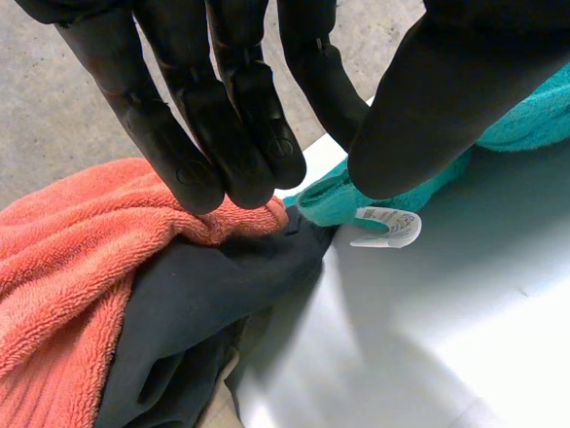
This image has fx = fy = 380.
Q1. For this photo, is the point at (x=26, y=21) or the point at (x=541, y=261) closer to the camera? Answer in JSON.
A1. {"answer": "point at (x=541, y=261)"}

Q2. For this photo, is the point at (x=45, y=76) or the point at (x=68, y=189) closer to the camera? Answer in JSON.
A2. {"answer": "point at (x=68, y=189)"}

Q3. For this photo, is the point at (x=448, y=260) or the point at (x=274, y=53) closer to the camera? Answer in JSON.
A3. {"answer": "point at (x=448, y=260)"}

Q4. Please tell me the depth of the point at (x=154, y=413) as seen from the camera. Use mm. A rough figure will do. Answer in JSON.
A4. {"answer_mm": 202}

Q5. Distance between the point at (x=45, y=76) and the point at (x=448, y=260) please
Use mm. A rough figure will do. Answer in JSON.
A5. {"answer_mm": 593}

